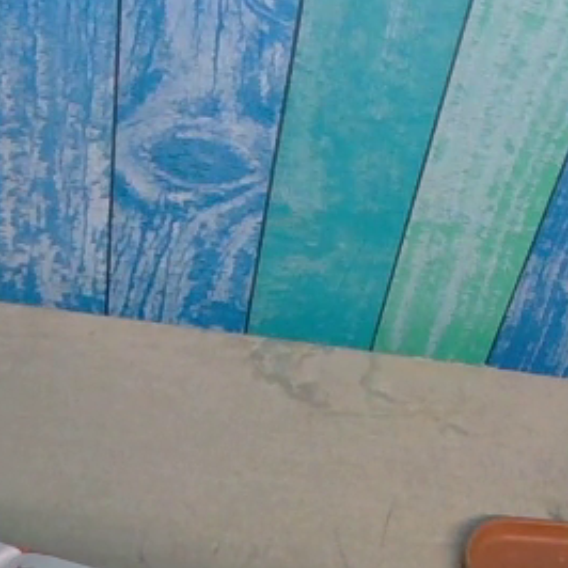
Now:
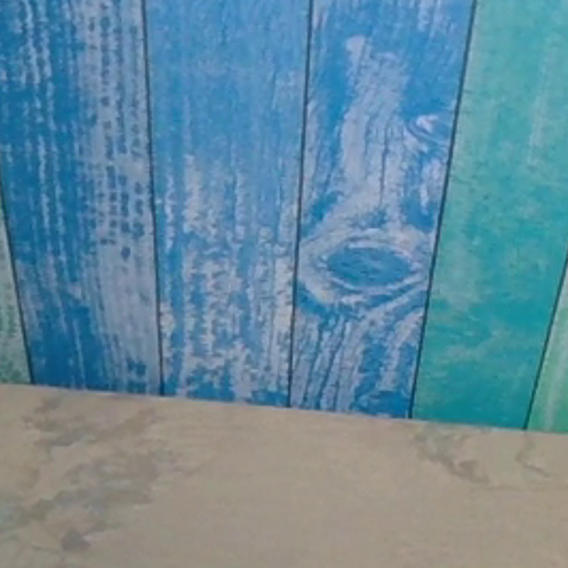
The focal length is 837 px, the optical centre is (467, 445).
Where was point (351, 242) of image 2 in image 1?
[178, 130]
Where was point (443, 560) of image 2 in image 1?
[275, 491]
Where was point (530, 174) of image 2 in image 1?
[385, 70]
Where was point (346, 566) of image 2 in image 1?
[167, 498]
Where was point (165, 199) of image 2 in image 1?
out of view
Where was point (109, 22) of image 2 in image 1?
out of view
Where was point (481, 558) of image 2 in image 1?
[317, 489]
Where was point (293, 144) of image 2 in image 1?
[107, 5]
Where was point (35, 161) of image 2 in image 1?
out of view
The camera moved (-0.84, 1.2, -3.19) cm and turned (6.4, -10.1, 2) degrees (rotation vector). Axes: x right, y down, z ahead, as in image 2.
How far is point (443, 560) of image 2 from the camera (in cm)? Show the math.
In image 1: (275, 491)
Lens distortion: small
Corrected for the turn = (275, 491) rotated by (-6.4, 10.1, -2) degrees = (428, 588)
Shift in y = 588 - 560 = 28 px
Pixels from centre = 588 - 445 = 143 px
Depth = (focal length * move down - pixels from centre * move ahead) / shift = (837 * 1.2 - 143 * (-3.19)) / 28 = (1004.4 - (-456.17)) / 28 = 1460.57 / 28 = 52.2 cm
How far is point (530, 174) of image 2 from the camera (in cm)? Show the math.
In image 1: (385, 70)
Lens distortion: small
Corrected for the turn = (385, 70) rotated by (-6.4, 10.1, -2) degrees = (523, 179)
Shift in x = 523 - 530 = -7 px, too small to triangulate
Depth by eye ~ 55.9 cm
